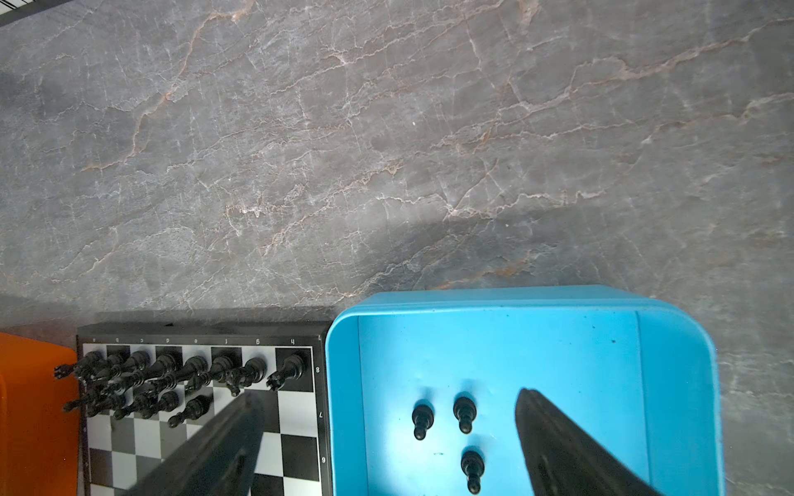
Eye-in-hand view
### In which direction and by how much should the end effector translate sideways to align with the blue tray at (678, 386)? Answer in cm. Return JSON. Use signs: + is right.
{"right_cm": 14.6}

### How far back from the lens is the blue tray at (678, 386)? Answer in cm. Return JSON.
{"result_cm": 13.7}

